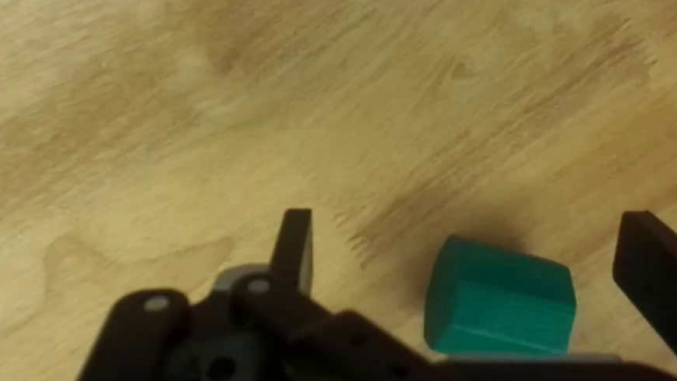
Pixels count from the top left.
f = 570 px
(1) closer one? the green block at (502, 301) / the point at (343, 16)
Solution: The green block at (502, 301) is nearer the lens.
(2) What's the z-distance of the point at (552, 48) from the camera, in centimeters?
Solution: About 20.9 centimeters.
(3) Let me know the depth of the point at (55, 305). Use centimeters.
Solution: Depth: 20.5 centimeters.
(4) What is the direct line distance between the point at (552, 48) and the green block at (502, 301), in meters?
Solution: They're about 0.097 meters apart.
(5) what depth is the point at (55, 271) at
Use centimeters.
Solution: I'd say 20.4 centimeters.
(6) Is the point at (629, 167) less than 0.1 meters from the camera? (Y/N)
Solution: N
